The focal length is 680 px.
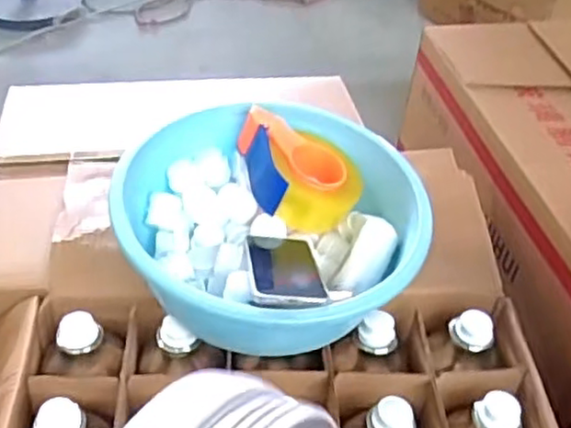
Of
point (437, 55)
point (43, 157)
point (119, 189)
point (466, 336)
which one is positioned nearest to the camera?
point (119, 189)

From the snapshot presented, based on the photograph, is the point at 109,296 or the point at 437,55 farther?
the point at 437,55

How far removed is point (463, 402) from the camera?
0.768m

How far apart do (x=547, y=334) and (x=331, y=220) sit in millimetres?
344

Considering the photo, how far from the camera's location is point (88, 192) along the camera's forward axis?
2.956 ft

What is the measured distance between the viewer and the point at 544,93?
113.0 cm

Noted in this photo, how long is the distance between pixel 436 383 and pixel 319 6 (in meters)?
1.379

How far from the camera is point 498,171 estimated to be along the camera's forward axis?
1.015m

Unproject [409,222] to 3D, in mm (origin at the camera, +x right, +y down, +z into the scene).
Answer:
(140, 10, 777)

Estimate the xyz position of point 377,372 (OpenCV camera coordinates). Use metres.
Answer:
(0.109, 0.188, 0.814)

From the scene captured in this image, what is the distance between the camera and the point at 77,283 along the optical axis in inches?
31.67

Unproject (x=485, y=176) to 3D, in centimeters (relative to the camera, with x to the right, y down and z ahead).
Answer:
(31.0, -5.8, 107.3)

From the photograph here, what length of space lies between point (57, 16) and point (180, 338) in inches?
47.72

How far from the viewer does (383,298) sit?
27.07 inches

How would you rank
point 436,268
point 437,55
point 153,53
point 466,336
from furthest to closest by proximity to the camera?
1. point 153,53
2. point 437,55
3. point 436,268
4. point 466,336

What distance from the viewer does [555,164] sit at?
97.7 cm

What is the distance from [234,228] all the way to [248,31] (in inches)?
44.06

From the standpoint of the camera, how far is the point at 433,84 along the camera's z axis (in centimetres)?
120.5

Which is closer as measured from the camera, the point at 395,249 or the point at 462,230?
the point at 395,249

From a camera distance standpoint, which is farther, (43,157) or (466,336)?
(43,157)

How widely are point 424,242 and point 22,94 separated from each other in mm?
703

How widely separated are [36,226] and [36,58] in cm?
86.7

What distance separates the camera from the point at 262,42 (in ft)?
5.999
